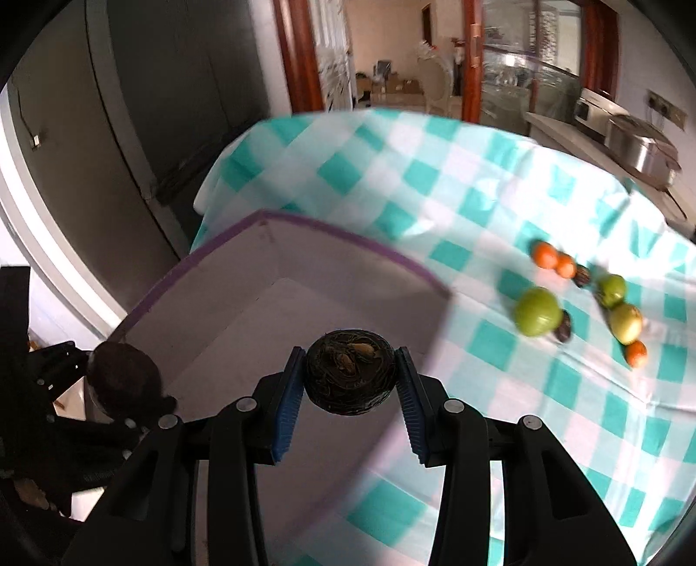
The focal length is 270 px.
Estimate how far the surface at [182, 341] lies from the surface at [531, 249] in the physical scene. Roughly is fine. Say it as you would aloud. fifty-five centimetres
Which is further off, the surface at [230, 428] or the surface at [258, 315]? the surface at [258, 315]
Which is nearer in depth, the surface at [444, 75] or the surface at [170, 94]? the surface at [170, 94]
